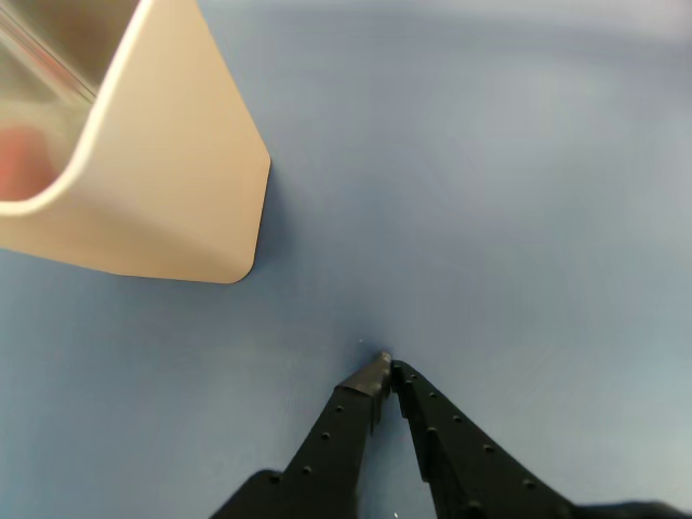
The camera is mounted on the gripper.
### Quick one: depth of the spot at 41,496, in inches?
Roughly 5.4 in from the viewpoint.

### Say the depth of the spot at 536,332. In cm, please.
It's roughly 13.3 cm from the lens.

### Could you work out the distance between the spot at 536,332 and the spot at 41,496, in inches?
About 10.9 in.

